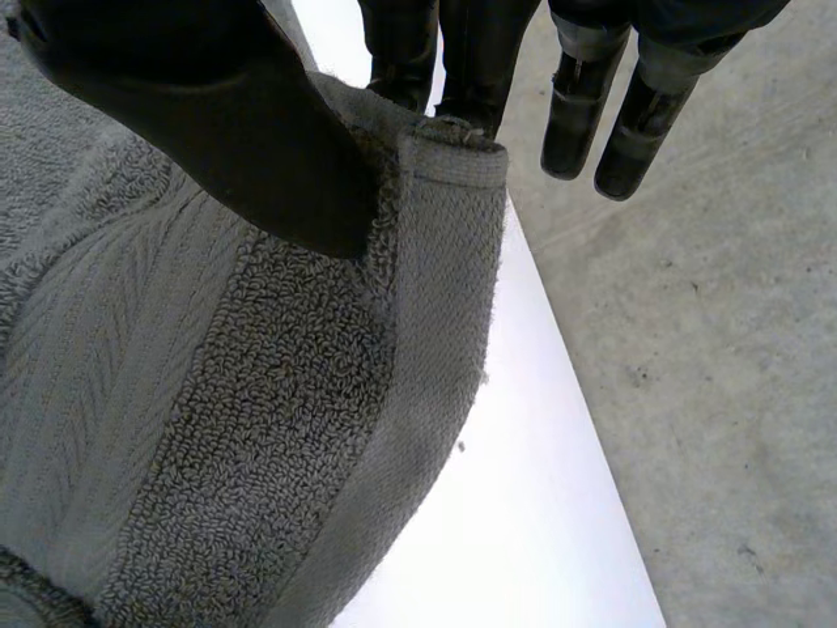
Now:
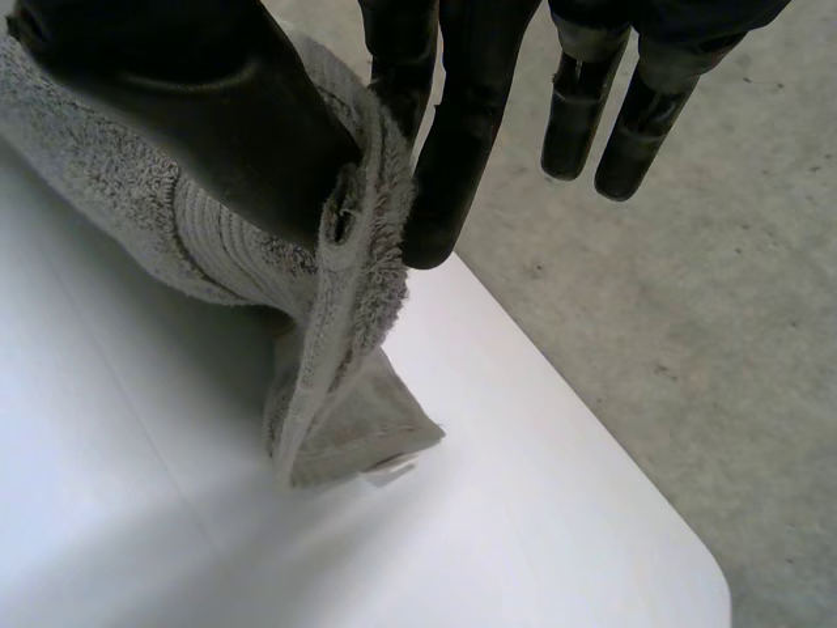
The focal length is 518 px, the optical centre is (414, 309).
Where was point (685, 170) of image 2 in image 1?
out of view
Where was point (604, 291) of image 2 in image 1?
[712, 433]
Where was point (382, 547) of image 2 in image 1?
out of view
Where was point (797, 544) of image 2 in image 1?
out of view
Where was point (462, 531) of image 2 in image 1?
out of view
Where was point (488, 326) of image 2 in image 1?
[566, 419]
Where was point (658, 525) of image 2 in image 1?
out of view
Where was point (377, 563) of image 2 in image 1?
out of view
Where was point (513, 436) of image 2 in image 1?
[558, 568]
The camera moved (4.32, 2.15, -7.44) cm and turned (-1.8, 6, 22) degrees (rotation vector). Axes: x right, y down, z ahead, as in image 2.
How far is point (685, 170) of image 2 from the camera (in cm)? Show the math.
In image 1: out of view, so can't triangulate
Estimated depth ≈ 60.4 cm
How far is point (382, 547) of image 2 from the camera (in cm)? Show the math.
In image 1: out of view, so can't triangulate
Estimated depth ≈ 31.6 cm
